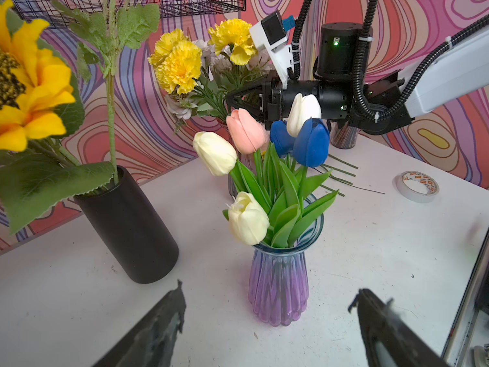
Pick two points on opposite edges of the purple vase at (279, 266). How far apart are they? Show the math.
True size ~ 7.8 cm
Edge pixels: (252, 261), (306, 272)
Size in the image = sqrt((306 - 252)**2 + (272 - 261)**2) = 55 px
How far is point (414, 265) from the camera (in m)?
0.431
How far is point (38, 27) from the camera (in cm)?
10.5
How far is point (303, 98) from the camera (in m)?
0.224
